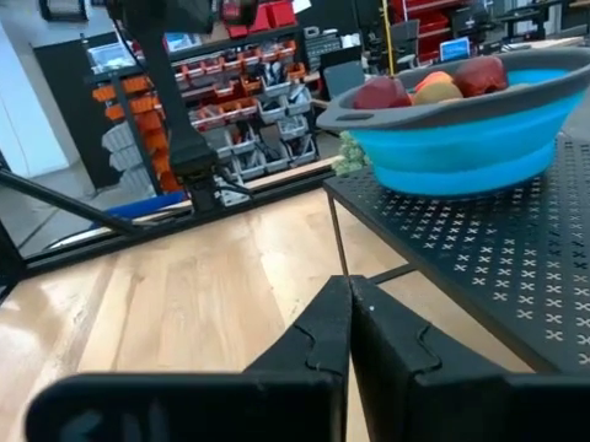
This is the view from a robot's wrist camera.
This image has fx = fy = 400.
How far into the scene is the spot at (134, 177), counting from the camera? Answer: Maybe 9.2 feet.
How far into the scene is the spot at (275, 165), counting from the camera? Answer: Maybe 8.0 feet.
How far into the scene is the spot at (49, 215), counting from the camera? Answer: Maybe 12.8 feet.
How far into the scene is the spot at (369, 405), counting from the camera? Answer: Maybe 0.3 feet.
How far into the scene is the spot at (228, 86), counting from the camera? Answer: Maybe 7.6 feet.
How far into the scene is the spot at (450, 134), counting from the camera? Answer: Maybe 0.8 feet.
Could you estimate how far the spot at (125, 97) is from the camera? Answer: Its depth is about 8.2 feet.
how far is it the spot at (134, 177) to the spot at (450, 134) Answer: Around 9.3 feet.
